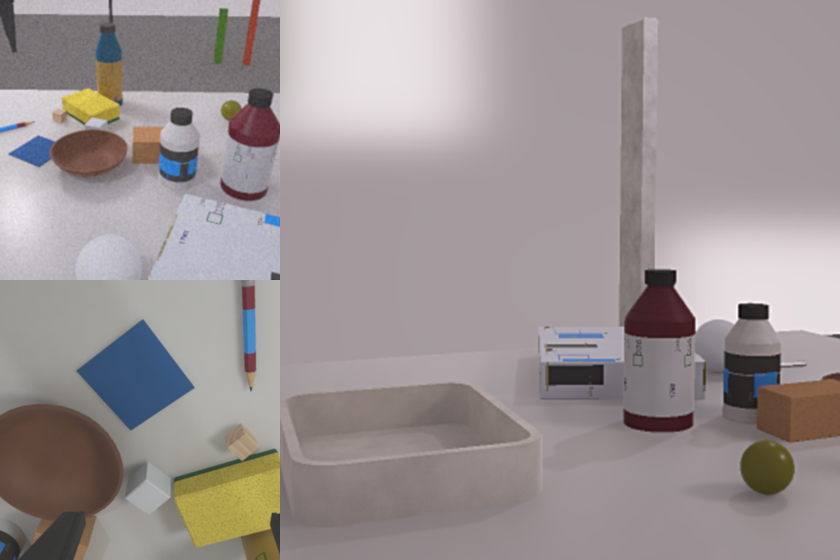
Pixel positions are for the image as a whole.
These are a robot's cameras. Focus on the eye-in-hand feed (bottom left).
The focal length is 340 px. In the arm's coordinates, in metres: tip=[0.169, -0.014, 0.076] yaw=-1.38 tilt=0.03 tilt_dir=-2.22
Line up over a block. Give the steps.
Block: pixel (241, 442)
Going straight down, the gripper lands at: (174, 366)
Gap right in the image ≈ 0.057 m
Gap up in the image ≈ -0.062 m
Image right, in the arm's axes = (cos(yaw), sin(yaw)) = (cos(-1.38), sin(-1.38)) = (0.190, -0.982)
Image up, in the arm's axes = (-sin(yaw), cos(yaw)) = (0.982, 0.190)
Move = gap right * image right + gap up * image up = 0.057 * (0.190, -0.982) + (-0.062) * (0.982, 0.190) = (-0.050, -0.068) m
New position = tip + move = (0.169, -0.014) + (-0.050, -0.068) = (0.119, -0.082) m
Length of the move = sqrt((-0.050)^2 + (-0.068)^2) = 0.084 m
Lined up already (within 0.02 m)? 0.084 >= 0.02, so no
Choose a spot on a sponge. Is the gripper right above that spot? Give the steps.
Sponge: pixel (234, 497)
Going straight down, the gripper lands at: (174, 366)
Gap right in the image ≈ 0.053 m
Gap up in the image ≈ -0.111 m
Image right, in the arm's axes = (cos(yaw), sin(yaw)) = (cos(-1.38), sin(-1.38)) = (0.190, -0.982)
Image up, in the arm's axes = (-sin(yaw), cos(yaw)) = (0.982, 0.190)
Move = gap right * image right + gap up * image up = 0.053 * (0.190, -0.982) + (-0.111) * (0.982, 0.190) = (-0.099, -0.073) m
New position = tip + move = (0.169, -0.014) + (-0.099, -0.073) = (0.070, -0.087) m
Length of the move = sqrt((-0.099)^2 + (-0.073)^2) = 0.123 m
Lined up (within 0.02 m)? 0.123 >= 0.02, so no
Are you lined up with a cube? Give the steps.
Cube: pixel (148, 488)
Going straight down, the gripper lands at: (174, 366)
Gap right in the image ≈ -0.023 m
Gap up in the image ≈ -0.104 m
Image right, in the arm's axes = (cos(yaw), sin(yaw)) = (cos(-1.38), sin(-1.38)) = (0.190, -0.982)
Image up, in the arm's axes = (-sin(yaw), cos(yaw)) = (0.982, 0.190)
Move = gap right * image right + gap up * image up = -0.023 * (0.190, -0.982) + (-0.104) * (0.982, 0.190) = (-0.106, 0.003) m
New position = tip + move = (0.169, -0.014) + (-0.106, 0.003) = (0.063, -0.011) m
Length of the move = sqrt((-0.106)^2 + 0.003^2) = 0.106 m
Lined up (within 0.02 m)? 0.106 >= 0.02, so no
